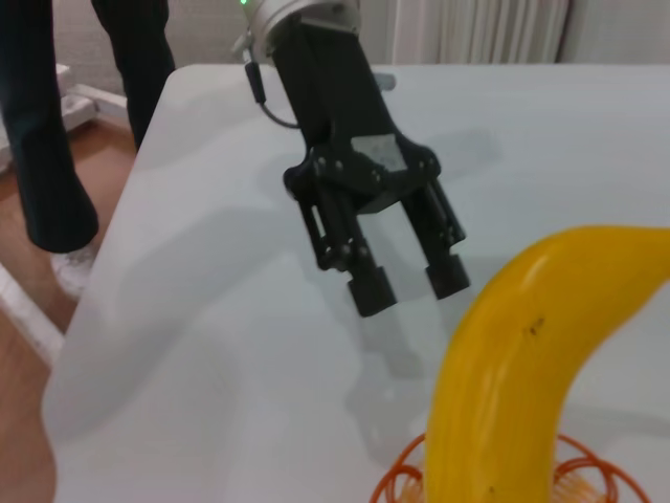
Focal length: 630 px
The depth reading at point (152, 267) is 422 millimetres.
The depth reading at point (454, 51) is 1330 millimetres.
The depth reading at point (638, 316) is 389 millimetres.
